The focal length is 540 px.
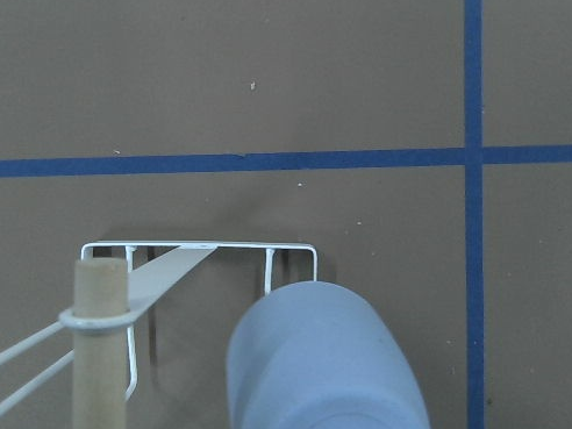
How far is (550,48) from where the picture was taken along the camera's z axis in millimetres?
307

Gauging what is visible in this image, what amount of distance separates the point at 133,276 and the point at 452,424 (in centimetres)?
22.0

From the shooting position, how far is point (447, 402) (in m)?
0.32

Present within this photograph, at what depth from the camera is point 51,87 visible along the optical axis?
31.8cm

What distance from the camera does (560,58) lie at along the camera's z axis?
0.31m

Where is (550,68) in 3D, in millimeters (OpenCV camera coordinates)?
(152, -84, 308)

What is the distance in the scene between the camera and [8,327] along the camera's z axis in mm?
326

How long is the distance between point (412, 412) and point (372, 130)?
6.94 inches

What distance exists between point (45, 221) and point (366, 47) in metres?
0.21

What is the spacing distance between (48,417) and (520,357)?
286 mm

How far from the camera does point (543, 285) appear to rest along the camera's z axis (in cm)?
31.5

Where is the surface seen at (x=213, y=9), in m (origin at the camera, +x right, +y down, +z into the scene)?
(-0.042, -0.118, 0.312)

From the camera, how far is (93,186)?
0.32 metres

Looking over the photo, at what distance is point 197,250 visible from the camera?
1.003 feet

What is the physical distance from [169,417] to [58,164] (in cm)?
16.4

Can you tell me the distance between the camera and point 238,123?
1.034ft

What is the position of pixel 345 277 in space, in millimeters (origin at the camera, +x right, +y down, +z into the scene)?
(35, 37, 318)

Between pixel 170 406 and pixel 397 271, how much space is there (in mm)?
157
